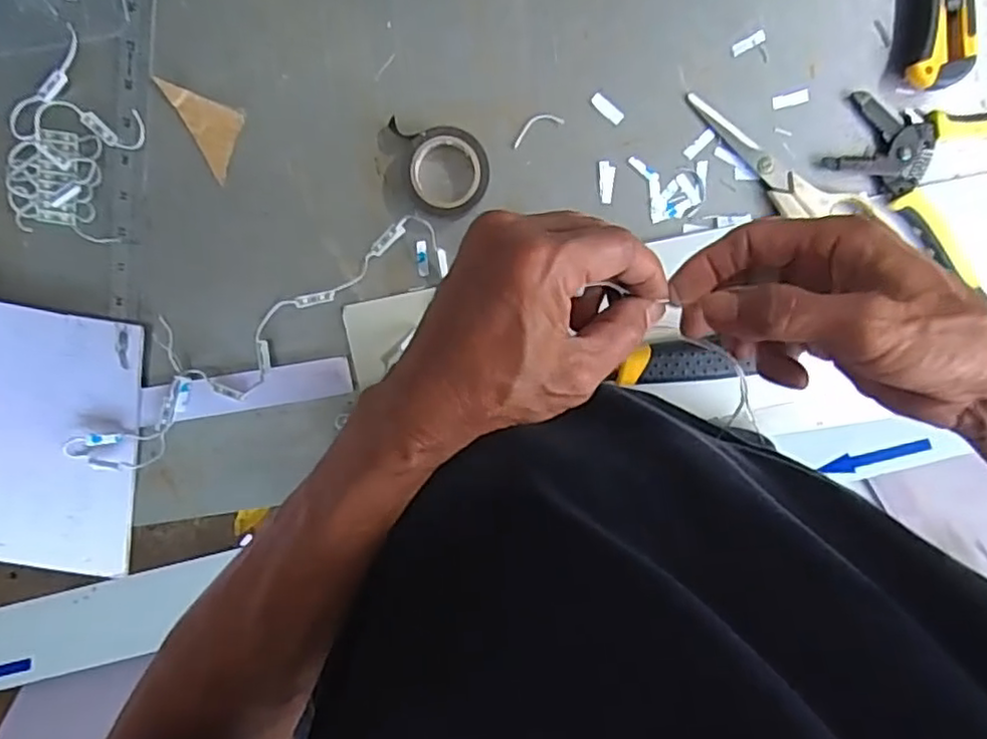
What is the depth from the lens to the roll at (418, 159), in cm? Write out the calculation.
Edges: (390, 117), (480, 200)
Real span across the view ≈ 8.6 cm
Apparent span = √((480 − 390)² + (200 − 117)²) = 122 px
Focal length ≈ 660 px
Distance from the camera = focal length × real span ÷ apparent span = 660 × 8.6 ÷ 122 = 46.5 cm
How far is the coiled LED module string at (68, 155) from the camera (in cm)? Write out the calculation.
Edges: (70, 24), (23, 231)
Real span across the view ≈ 14.8 cm
Apparent span = √((70 − 23)² + (231 − 24)²) = 212 px
Distance from the camera = focal length × real span ÷ apparent span = 660 × 14.8 ÷ 212 = 46.1 cm
